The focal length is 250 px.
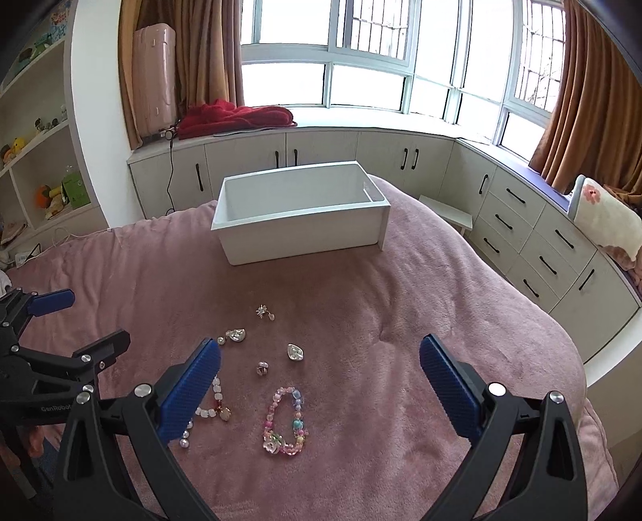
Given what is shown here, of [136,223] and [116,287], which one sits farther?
[136,223]

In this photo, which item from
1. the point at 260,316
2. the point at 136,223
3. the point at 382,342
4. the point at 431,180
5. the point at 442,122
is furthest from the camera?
the point at 442,122

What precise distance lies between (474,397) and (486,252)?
148.8 cm

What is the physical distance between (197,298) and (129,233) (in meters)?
0.340

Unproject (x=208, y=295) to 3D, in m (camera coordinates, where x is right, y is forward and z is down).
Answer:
(-0.186, 0.376, 0.048)

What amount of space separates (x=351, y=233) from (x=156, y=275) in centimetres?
37.7

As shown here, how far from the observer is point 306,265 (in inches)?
16.81

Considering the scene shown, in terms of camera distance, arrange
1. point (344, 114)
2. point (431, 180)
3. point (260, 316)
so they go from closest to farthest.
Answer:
1. point (260, 316)
2. point (344, 114)
3. point (431, 180)

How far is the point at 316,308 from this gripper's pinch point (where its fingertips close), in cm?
23.6

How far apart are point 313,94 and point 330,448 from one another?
1820mm

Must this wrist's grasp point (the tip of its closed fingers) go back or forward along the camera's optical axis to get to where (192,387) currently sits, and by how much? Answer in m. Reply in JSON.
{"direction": "back", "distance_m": 0.047}

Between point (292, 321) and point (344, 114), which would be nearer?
point (292, 321)

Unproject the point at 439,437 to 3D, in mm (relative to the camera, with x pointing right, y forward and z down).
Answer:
(129, 198, 186)

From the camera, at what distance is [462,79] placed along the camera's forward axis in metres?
1.433

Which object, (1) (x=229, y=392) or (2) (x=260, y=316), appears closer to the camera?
(1) (x=229, y=392)

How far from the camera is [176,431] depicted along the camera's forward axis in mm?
64

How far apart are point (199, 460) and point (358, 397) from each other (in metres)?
0.212

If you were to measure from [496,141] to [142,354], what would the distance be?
2.295 metres

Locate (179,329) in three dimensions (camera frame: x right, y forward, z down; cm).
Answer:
(-21.8, 32.6, 9.7)

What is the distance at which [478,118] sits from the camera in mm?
1506

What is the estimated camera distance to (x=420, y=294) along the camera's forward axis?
0.370 metres

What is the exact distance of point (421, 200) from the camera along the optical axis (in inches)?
52.36

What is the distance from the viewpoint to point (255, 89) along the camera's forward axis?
4.096 feet

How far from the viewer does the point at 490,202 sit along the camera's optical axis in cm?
111.8

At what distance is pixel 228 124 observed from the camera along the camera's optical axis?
86.3 centimetres

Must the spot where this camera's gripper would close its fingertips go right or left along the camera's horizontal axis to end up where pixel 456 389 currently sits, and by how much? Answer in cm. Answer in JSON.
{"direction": "right", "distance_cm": 5.2}

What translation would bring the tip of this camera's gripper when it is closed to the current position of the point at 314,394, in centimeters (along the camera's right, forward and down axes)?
(-0.9, 14.3, 12.0)
